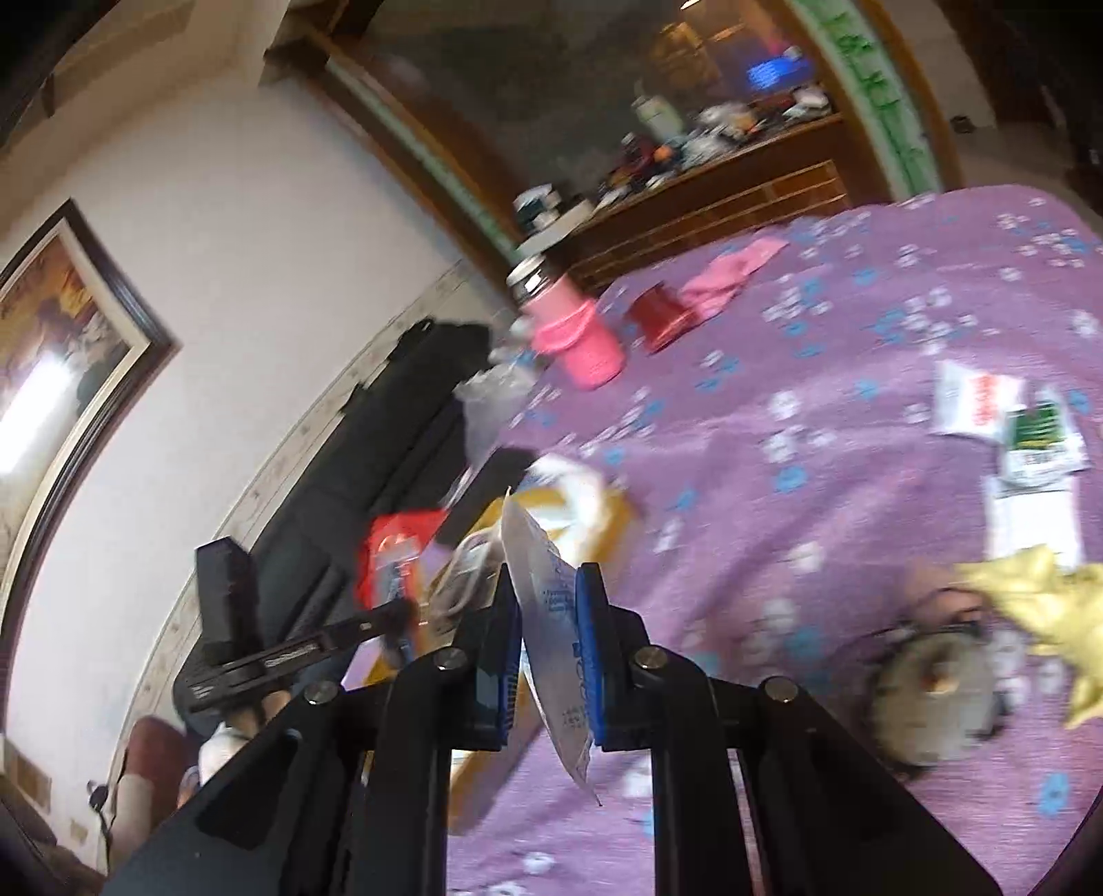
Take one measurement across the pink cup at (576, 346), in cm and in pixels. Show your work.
Physical span: about 10.1 cm
Edges: (559, 319), (601, 384)
Span in the image = sqrt((601 - 559)^2 + (384 - 319)^2) = 77 px
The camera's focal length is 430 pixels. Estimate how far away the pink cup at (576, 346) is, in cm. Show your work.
Distance = focal length * physical span / span in the image = 430 * 10.1 / 77 = 56.4 cm
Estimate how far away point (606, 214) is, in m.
1.165
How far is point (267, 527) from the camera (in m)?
1.164
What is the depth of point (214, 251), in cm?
109.5
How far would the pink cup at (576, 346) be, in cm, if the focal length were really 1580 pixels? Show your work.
Distance = focal length * physical span / span in the image = 1580 * 10.1 / 77 = 207.2 cm
